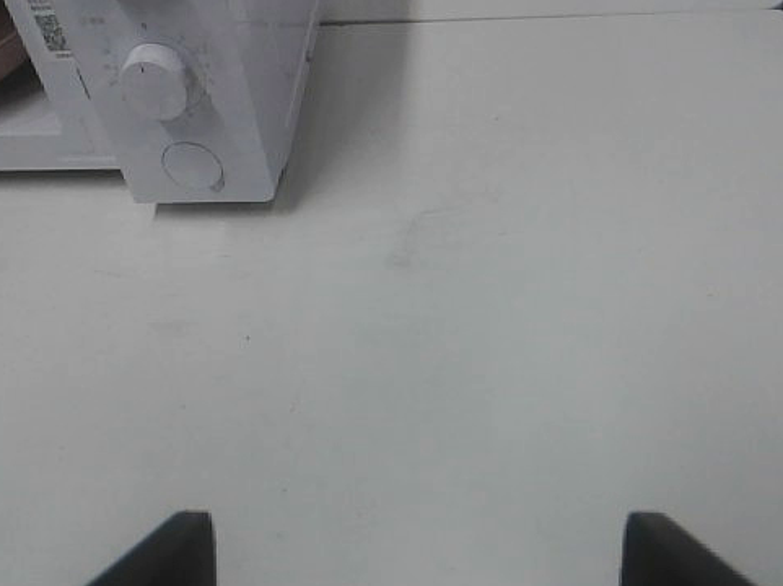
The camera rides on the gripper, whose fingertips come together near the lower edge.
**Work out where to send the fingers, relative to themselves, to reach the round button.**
Left: 13 cm, up: 0 cm and forward: 41 cm.

